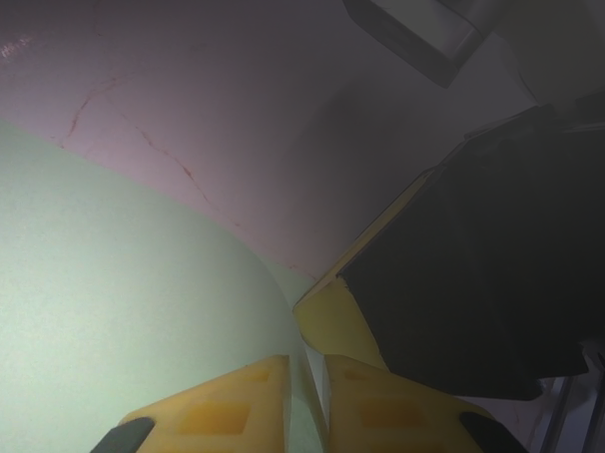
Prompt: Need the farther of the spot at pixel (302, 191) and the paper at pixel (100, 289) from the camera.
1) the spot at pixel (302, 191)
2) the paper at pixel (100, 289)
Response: 1)

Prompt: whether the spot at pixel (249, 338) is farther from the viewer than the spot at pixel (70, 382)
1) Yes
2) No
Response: 1)

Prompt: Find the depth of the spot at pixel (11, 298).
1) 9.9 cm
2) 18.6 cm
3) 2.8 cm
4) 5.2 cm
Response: 1)

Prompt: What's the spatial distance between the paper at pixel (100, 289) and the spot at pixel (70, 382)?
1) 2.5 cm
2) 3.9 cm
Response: 1)

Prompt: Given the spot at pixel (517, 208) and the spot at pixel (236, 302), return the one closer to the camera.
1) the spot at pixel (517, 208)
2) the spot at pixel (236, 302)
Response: 1)

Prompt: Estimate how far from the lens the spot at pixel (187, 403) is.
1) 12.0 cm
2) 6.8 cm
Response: 2)

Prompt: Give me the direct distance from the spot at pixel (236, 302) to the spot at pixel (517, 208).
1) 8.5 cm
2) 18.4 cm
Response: 1)

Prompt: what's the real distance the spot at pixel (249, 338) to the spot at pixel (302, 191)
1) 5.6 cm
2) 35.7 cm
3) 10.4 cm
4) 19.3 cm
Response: 1)

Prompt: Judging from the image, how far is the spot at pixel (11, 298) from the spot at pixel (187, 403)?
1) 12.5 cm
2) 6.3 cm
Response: 2)

